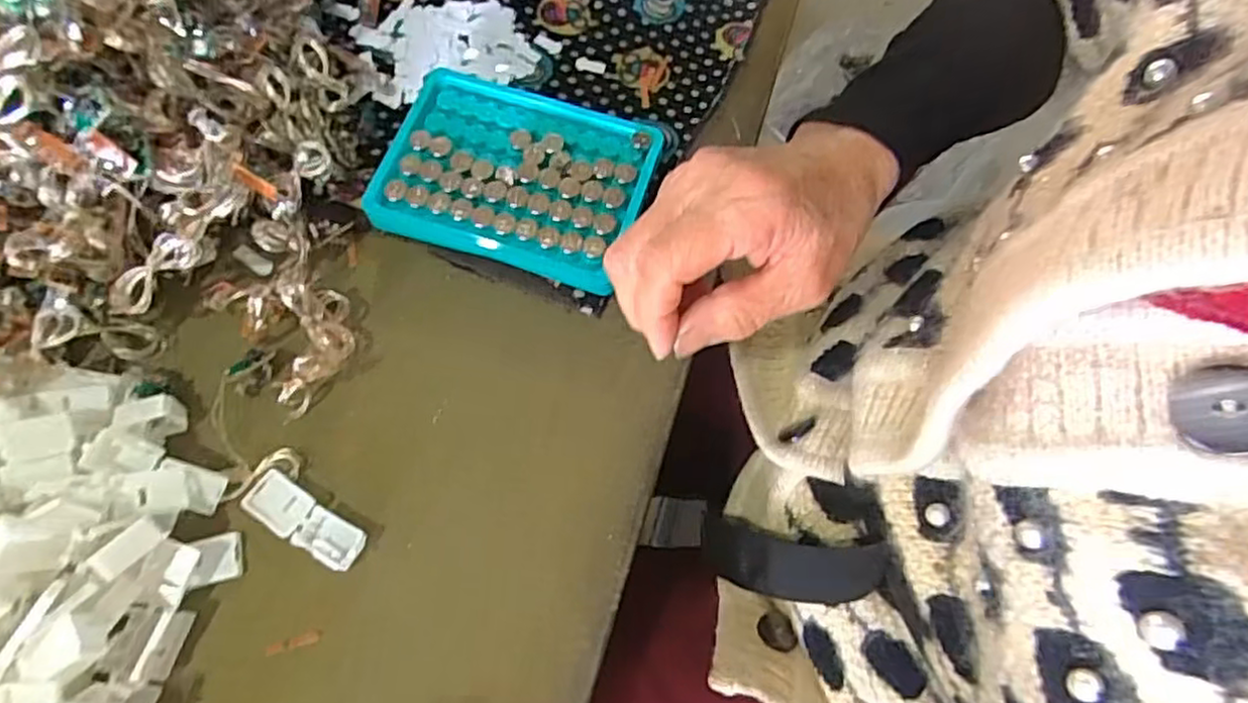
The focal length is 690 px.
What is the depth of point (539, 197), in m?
0.353
